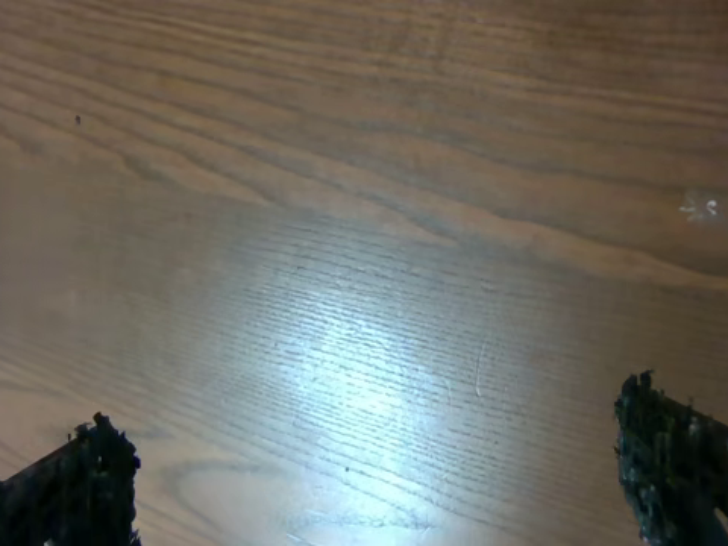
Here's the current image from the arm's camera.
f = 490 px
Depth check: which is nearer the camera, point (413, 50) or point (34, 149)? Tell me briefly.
Of point (34, 149) and point (413, 50), the one nearer the lens is point (413, 50).
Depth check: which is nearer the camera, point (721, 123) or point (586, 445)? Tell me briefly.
Of point (586, 445) and point (721, 123), the one nearer the lens is point (721, 123).
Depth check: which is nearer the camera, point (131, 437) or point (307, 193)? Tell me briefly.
Of point (307, 193) and point (131, 437), the one nearer the lens is point (307, 193).
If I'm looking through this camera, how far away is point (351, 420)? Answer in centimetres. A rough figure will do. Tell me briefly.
The camera sees point (351, 420) at a depth of 31 centimetres.
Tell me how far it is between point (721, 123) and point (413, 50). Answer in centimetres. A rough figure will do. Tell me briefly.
The distance separating point (721, 123) and point (413, 50) is roughly 14 centimetres.
